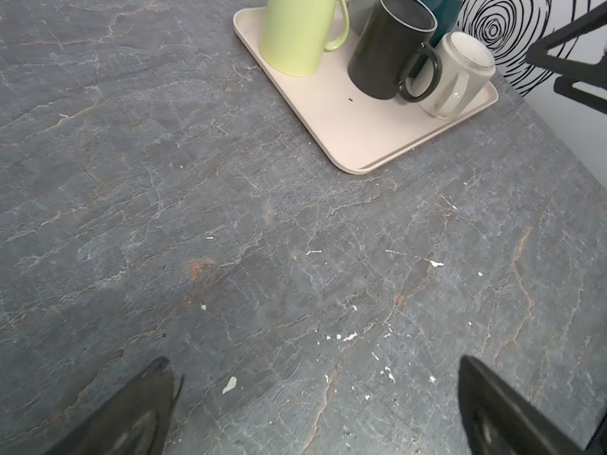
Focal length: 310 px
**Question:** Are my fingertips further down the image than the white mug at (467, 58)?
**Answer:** Yes.

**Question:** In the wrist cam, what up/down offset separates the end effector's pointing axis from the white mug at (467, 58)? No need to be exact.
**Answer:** Around 57mm up, I think.

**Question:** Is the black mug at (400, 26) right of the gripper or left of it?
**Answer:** The black mug at (400, 26)? right.

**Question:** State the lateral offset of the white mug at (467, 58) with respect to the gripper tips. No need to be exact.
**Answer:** 192mm right to line up with the white mug at (467, 58).

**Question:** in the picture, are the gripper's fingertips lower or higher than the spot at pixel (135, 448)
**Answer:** The gripper's fingertips are higher in the picture.

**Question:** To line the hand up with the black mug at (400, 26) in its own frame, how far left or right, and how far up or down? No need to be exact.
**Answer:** To line the gripper up with the black mug at (400, 26) in its own frame, it should move 95mm right and 92mm up.

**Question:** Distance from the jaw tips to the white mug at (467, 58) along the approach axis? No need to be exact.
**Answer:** Roughly 360mm ahead of the tips.

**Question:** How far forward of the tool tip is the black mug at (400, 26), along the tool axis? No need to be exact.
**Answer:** 331mm along the approach axis.

